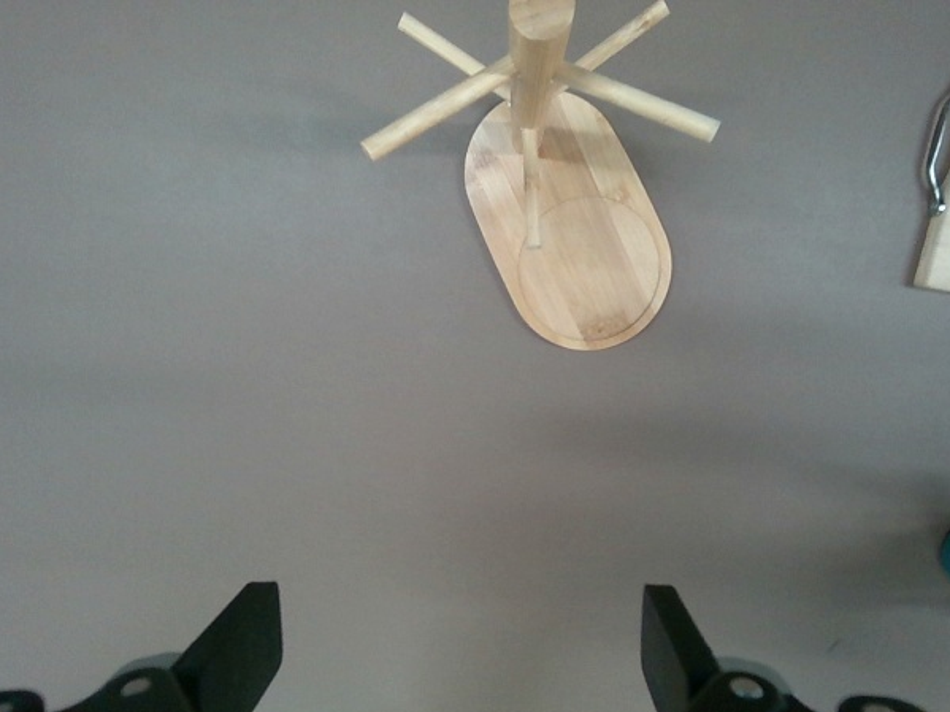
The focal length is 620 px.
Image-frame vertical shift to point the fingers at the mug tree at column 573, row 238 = Up.
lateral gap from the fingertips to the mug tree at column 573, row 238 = 71 mm right.
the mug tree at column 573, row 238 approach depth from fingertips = 363 mm.
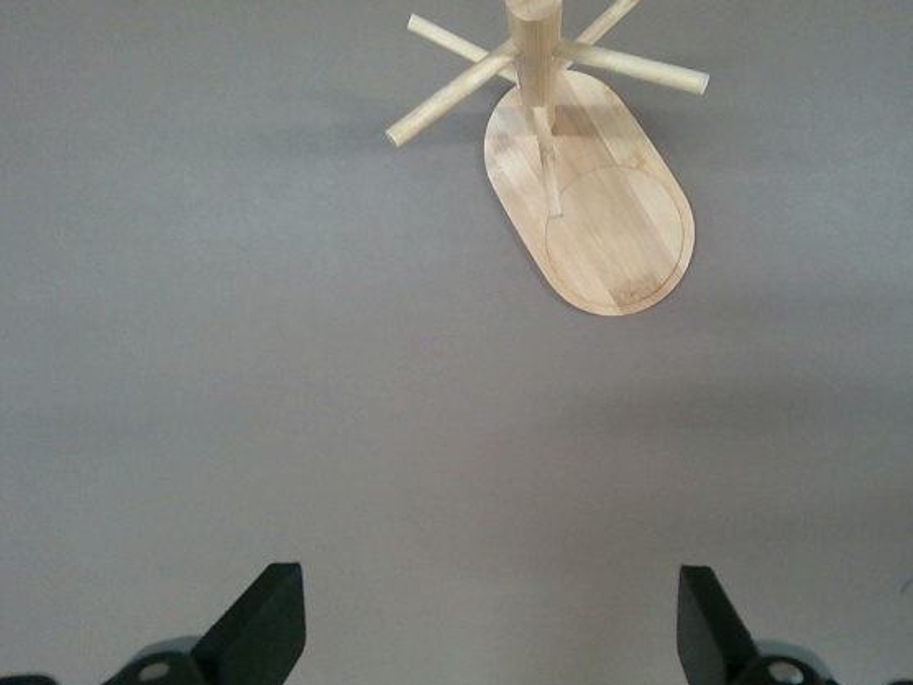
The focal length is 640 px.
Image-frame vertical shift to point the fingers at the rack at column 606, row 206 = Up.
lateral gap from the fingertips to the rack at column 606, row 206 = 75 mm right.
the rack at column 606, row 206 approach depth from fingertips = 398 mm.
